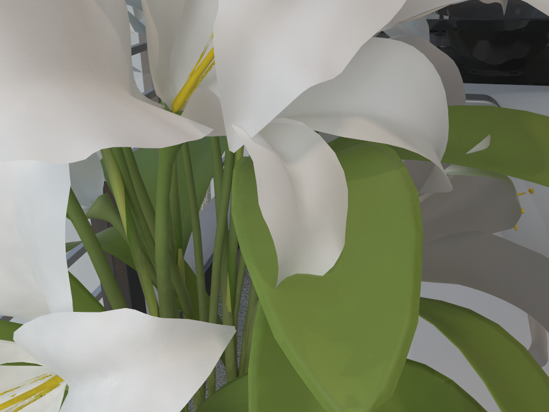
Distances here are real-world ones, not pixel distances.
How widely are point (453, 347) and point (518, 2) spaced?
296 cm

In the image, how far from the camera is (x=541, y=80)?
331 centimetres

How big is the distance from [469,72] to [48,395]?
137 inches

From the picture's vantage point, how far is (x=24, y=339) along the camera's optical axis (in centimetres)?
18

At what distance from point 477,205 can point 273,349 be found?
0.49ft

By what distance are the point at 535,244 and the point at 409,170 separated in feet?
5.98

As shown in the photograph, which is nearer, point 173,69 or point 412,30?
point 173,69

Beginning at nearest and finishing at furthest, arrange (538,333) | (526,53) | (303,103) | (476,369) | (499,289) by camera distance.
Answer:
(303,103), (476,369), (499,289), (538,333), (526,53)

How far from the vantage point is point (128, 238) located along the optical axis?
0.29 metres

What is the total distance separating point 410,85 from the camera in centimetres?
21

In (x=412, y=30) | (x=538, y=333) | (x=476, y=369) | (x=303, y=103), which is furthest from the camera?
(x=412, y=30)

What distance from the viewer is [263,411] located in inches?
7.8

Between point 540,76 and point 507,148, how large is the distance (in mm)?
3446

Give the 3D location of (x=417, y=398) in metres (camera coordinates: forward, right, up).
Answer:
(0.30, 0.07, -0.10)

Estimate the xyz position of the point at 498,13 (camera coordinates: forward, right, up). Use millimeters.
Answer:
(3224, 1265, 1085)

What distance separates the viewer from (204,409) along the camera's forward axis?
347mm

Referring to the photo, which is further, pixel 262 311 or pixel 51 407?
pixel 51 407

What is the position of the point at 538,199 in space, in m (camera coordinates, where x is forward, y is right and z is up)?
(2.07, 0.95, 0.02)

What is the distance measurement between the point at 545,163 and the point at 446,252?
9 cm

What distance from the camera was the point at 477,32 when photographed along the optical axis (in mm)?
3290

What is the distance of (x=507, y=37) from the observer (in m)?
3.26

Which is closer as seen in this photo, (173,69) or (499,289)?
(173,69)

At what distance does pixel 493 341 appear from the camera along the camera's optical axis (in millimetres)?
275
